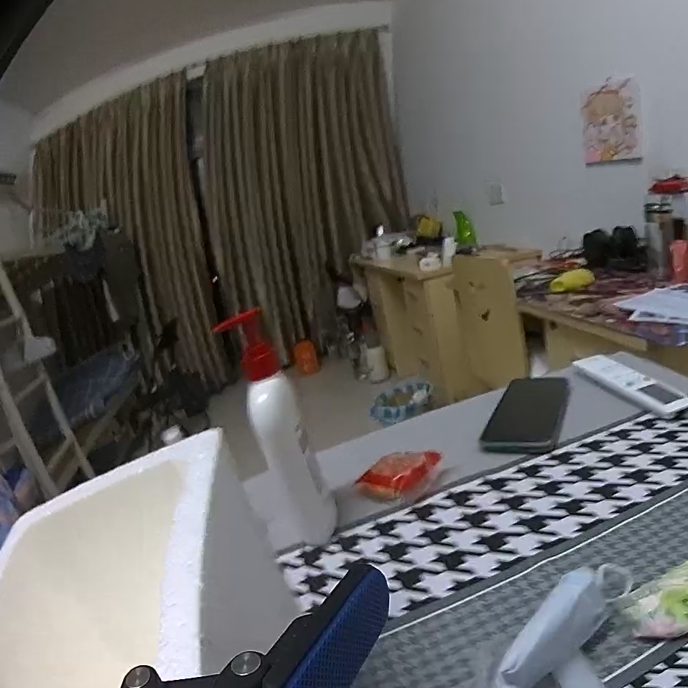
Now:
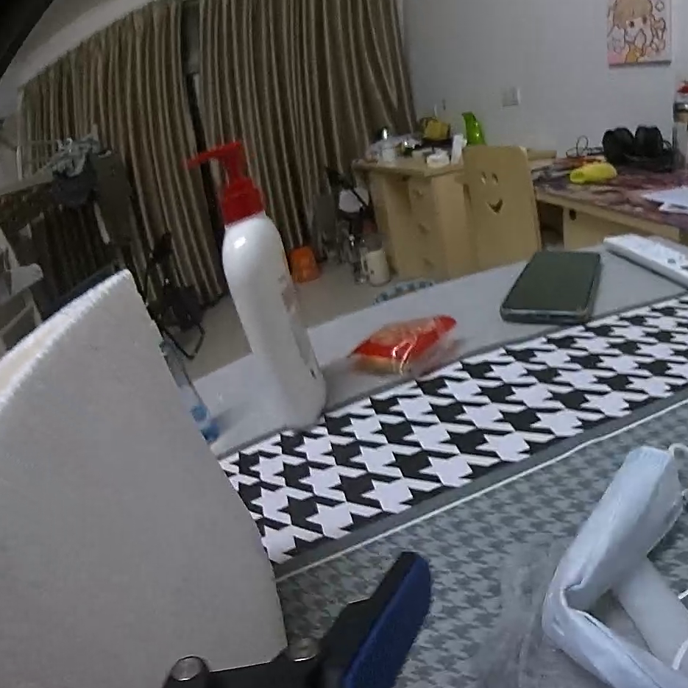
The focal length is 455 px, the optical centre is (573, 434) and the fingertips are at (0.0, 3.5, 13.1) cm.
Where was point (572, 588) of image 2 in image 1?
[507, 672]
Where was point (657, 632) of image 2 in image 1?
out of view
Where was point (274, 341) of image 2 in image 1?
[292, 474]
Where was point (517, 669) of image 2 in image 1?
out of view
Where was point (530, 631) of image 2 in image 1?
out of view
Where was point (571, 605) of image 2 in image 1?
[510, 684]
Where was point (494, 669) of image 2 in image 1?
out of view
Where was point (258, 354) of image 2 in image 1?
[277, 478]
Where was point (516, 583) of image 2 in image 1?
[485, 668]
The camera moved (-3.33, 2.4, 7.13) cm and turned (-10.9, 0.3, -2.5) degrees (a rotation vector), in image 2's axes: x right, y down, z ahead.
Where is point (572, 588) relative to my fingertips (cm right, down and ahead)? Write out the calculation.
In image 1: (507, 672)
Lens distortion: too large to triangulate
Depth ≈ 12.5 cm
Right of the camera ≈ 0.0 cm
Down from the camera ≈ 4.4 cm
Offset = (right, down, depth) - fingertips = (0.0, 4.4, 12.5) - (0.0, 3.5, 13.1) = (0.0, 0.9, -0.6) cm
Between the fingers? yes
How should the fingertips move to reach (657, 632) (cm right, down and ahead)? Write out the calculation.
In image 1: out of view, so can't triangulate
Depth ≈ 15.6 cm
Right of the camera ≈ 3.1 cm
Down from the camera ≈ 7.4 cm
Offset = (right, down, depth) - fingertips = (3.1, 7.4, 15.6) - (0.0, 3.5, 13.1) = (3.1, 3.9, 2.5) cm
Between the fingers? no
